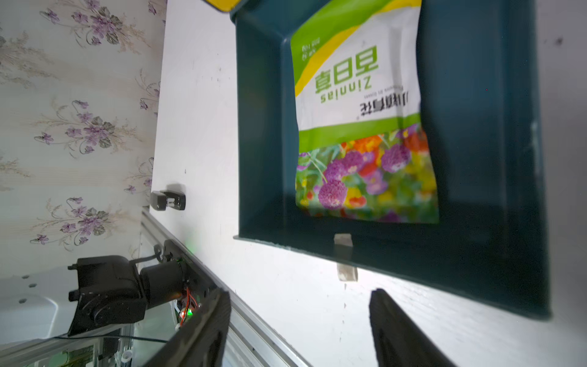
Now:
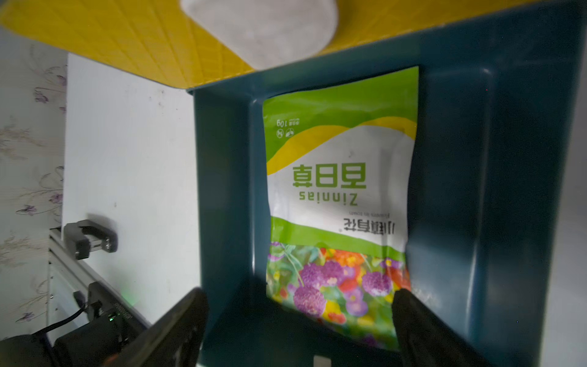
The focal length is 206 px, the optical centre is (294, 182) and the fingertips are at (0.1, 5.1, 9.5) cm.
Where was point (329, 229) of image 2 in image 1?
[347, 121]
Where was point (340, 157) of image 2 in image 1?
[354, 50]
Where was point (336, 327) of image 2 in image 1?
[358, 213]
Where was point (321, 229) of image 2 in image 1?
[340, 124]
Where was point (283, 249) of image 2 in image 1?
[309, 156]
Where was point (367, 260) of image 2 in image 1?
[384, 138]
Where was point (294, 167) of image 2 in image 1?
[316, 77]
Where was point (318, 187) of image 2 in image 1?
[336, 85]
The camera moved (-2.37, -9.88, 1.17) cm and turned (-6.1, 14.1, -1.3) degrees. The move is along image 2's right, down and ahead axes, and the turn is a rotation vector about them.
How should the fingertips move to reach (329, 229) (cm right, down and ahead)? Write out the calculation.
Same point in image 1: (347, 121)
Lens distortion: small
Corrected for the turn = (347, 121) rotated by (6.1, -14.1, 1.3) degrees = (298, 99)
Parallax in y = 99 - 229 = -130 px
Pixels from centre = 99 - 182 = -83 px
Depth = (focal length * move down - pixels from centre * move ahead) / parallax = (206 * (-9.88) - (-83) * 1.17) / (-130) = (-2035.28 - (-97.11)) / (-130) = -1938.17 / (-130) = 14.9 cm
Right of the camera ≈ 2.5 cm
Down from the camera ≈ 3.1 cm
Offset = (right, down, depth) - fingertips = (2.5, 3.1, 14.9) - (0.1, 5.1, 9.5) = (2.4, -2.0, 5.4) cm
Between the fingers? no
